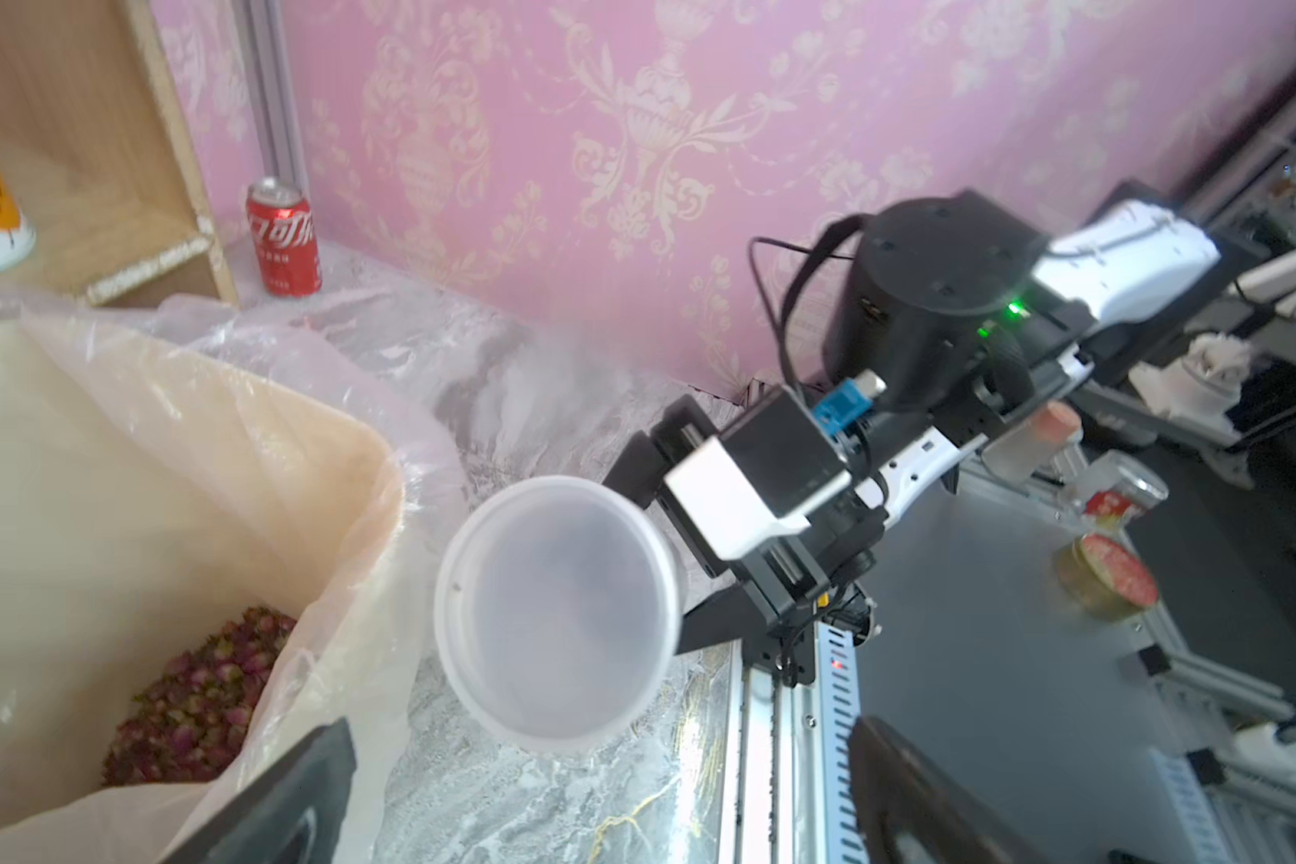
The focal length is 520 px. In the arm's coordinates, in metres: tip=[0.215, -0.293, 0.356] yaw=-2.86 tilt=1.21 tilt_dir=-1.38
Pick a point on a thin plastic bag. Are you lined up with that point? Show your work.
Thin plastic bag: pixel (127, 474)
Going straight down, the gripper lands at: (585, 763)
Error right in the image: about -0.220 m
Error up in the image: about 0.152 m
Image right, in the arm's axes = (cos(yaw), sin(yaw)) = (cos(-2.86), sin(-2.86)) = (-0.961, -0.278)
Image up, in the arm's axes = (-sin(yaw), cos(yaw)) = (0.278, -0.961)
Move = error right * image right + error up * image up = -0.220 * (-0.961, -0.278) + 0.152 * (0.278, -0.961) = (0.254, -0.085) m
Target = tip + move = (0.215, -0.293) + (0.254, -0.085) = (0.469, -0.378) m
Distance to move = sqrt(0.254^2 + (-0.085)^2) = 0.268 m
Lined up (within 0.02 m)? 0.268 >= 0.02, so no
